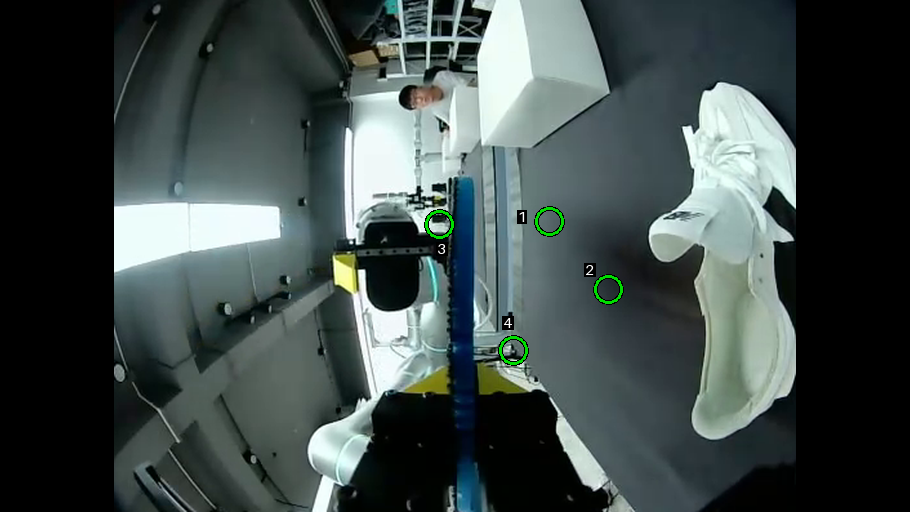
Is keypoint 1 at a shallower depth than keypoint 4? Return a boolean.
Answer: true
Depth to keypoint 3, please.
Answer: 433 centimetres
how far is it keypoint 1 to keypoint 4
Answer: 167 centimetres
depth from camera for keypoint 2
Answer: 40 centimetres
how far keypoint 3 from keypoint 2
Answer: 400 centimetres
